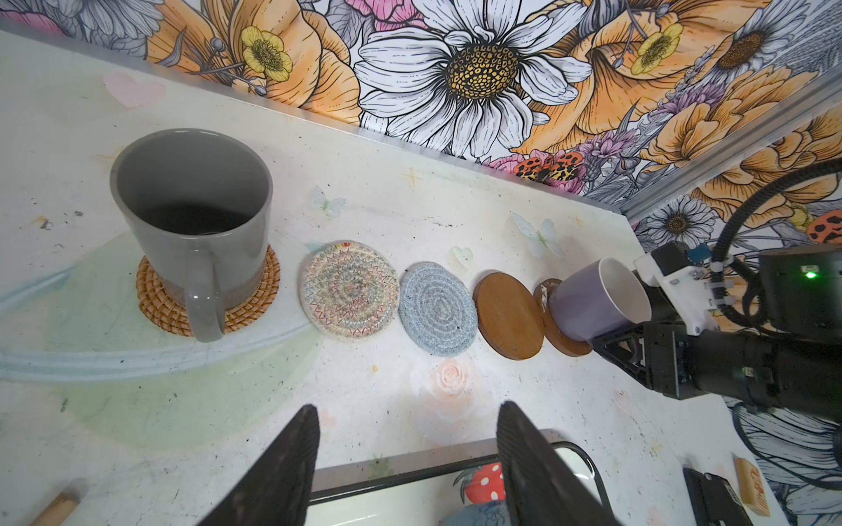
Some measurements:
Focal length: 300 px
Query: How far past the fingertips, in the pointing direction, is the end brown round coaster at (165, 313)?
Result: approx. 134 mm
Query: How much reach is still needed along the approach axis to get level with the lavender ceramic mug at (597, 302)?
Result: approx. 232 mm
Query: From the jaws, how far left or right is the plain brown wooden disc coaster at (510, 318)?
Result: 134 mm to the right
Query: Checking alignment with the lavender ceramic mug at (597, 302): does the arm go left or right?
Result: right
Query: In gripper-forward terms, how far away is the plain brown wooden disc coaster at (510, 318) from the tips?
Result: approx. 247 mm
Query: left or right to line up w/ the end brown round coaster at (165, 313)?
Result: left
